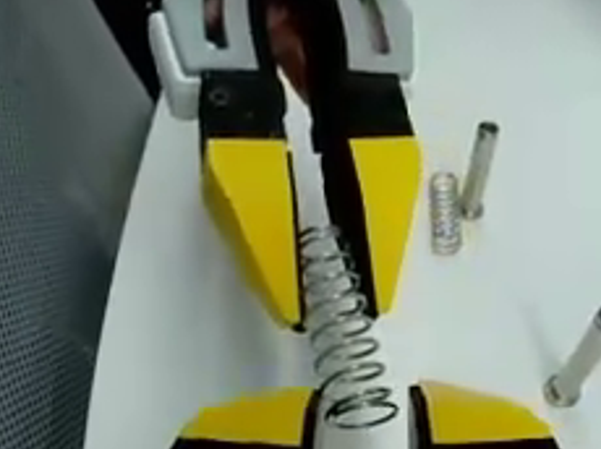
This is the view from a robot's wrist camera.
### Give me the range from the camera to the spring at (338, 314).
12.6 centimeters

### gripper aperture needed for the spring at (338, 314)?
1.5 centimeters

